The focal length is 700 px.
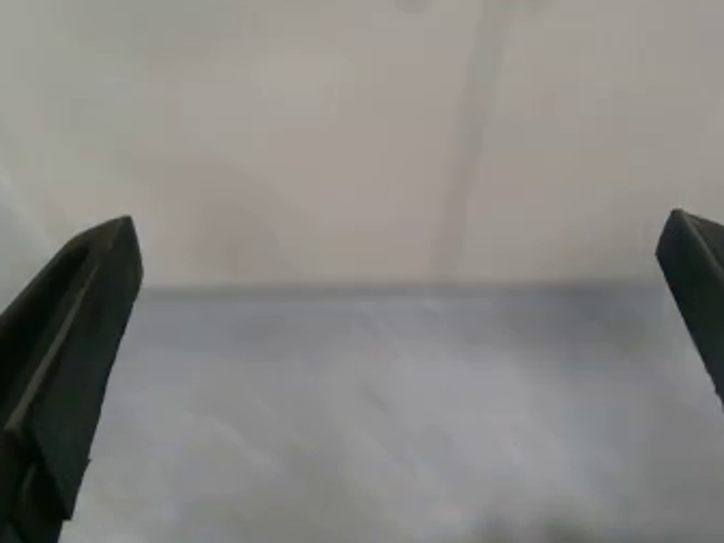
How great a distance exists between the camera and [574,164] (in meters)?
0.544

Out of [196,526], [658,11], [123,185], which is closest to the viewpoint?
[658,11]

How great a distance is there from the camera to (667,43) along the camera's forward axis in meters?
0.436

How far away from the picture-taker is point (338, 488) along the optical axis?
81.8cm

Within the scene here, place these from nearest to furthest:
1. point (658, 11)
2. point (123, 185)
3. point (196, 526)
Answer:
point (658, 11) → point (123, 185) → point (196, 526)

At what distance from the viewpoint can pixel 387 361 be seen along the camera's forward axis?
0.893 metres

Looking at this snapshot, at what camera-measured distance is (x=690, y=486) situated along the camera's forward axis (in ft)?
2.702

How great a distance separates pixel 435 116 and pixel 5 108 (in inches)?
11.76

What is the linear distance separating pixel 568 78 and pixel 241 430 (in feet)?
1.888

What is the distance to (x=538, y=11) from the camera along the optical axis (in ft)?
1.355

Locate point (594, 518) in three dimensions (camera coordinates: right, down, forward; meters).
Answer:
(0.266, 0.283, 0.803)

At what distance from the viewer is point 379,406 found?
86.5 cm

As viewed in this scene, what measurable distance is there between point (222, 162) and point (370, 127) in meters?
0.118

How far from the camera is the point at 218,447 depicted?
83.7cm

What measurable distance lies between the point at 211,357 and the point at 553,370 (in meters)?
0.433

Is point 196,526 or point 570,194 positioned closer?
point 570,194

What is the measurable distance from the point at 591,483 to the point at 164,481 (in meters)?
0.501

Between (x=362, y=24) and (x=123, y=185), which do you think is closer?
(x=362, y=24)

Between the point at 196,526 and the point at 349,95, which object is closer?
the point at 349,95

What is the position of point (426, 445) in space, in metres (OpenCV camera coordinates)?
(0.077, 0.209, 0.842)

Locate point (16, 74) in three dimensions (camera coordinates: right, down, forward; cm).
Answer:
(-22.6, -12.9, 45.2)

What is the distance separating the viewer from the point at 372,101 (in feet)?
1.561

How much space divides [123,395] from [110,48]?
1.751 ft
